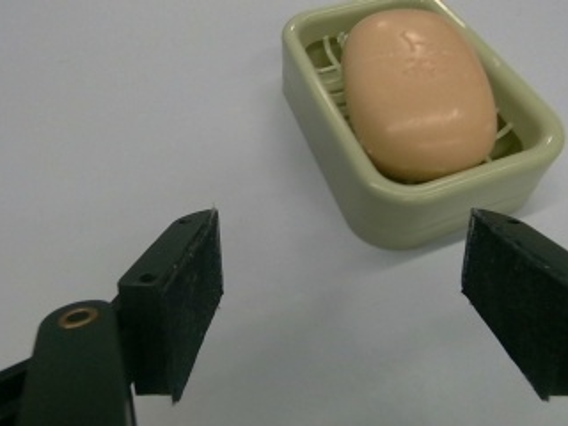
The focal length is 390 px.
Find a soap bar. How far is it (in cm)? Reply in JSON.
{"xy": [419, 94], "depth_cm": 14.1}
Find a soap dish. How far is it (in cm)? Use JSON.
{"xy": [394, 215], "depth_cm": 13.9}
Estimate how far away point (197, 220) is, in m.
0.090
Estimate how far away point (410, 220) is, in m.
0.141
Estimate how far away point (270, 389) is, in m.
0.130
